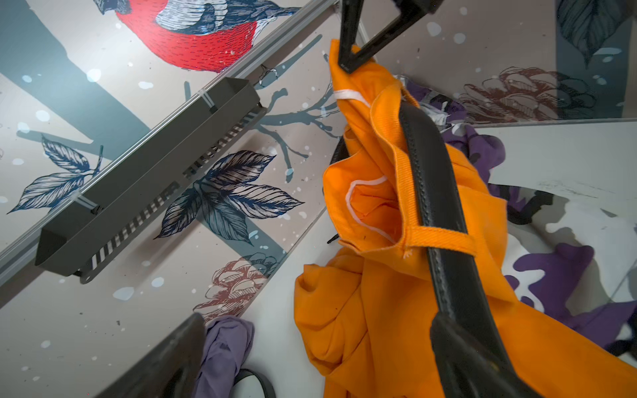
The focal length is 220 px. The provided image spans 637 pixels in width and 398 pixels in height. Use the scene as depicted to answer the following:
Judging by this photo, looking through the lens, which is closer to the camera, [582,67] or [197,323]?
[197,323]

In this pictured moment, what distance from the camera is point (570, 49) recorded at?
1.328ft

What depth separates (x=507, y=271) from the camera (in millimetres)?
327

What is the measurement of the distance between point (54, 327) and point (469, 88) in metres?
1.035

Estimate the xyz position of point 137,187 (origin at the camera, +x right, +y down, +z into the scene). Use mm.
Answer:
(-267, -9, 333)

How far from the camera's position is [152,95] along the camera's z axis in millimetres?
463

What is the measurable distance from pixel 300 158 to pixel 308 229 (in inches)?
8.17

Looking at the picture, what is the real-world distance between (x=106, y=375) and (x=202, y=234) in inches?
13.21

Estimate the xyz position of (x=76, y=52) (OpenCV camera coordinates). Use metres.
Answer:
(-0.428, -0.236, 0.397)

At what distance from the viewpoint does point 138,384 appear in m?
0.062

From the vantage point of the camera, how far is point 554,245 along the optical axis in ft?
1.028

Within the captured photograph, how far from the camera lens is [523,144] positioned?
46.0 cm

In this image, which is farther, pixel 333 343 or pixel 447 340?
pixel 333 343

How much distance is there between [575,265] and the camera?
0.284 meters

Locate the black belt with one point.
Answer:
(434, 192)

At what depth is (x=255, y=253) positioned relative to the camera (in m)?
0.638

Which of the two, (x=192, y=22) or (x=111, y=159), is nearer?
(x=111, y=159)

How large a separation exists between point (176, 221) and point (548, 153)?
2.552ft
